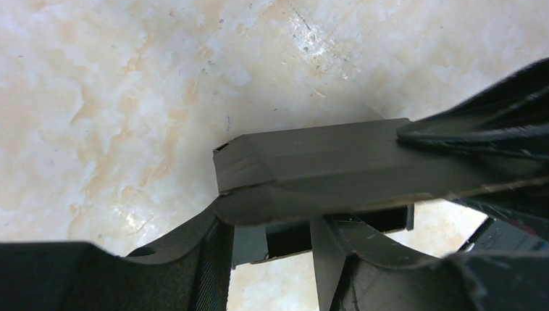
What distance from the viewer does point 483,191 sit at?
0.122 metres

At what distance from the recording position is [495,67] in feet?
0.826

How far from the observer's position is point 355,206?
0.115 m

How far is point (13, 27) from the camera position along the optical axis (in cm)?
18.5

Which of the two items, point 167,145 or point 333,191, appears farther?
point 167,145

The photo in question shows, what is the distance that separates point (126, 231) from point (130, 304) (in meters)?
0.198

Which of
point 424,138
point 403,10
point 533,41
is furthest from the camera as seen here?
point 533,41

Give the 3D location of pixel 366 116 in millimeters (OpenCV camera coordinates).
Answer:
(70, -30, 239)

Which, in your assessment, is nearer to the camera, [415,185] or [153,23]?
[415,185]

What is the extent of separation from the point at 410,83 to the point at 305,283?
0.590 ft

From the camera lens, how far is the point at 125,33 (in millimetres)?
197

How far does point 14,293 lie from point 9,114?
0.717 feet

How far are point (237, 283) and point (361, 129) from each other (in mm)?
151

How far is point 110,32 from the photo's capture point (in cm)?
19.5

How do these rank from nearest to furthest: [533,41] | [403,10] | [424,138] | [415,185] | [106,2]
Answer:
[415,185]
[424,138]
[106,2]
[403,10]
[533,41]

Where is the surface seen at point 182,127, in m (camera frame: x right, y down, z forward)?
(-0.063, -0.019, 0.215)

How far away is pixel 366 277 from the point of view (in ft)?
0.180

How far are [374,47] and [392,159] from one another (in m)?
0.117

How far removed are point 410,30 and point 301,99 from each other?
9.8cm

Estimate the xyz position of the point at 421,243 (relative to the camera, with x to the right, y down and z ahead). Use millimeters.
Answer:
(127, 76, 271)

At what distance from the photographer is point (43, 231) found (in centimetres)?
21.1

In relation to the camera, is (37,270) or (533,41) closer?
(37,270)

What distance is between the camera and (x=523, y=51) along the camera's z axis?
0.833 feet
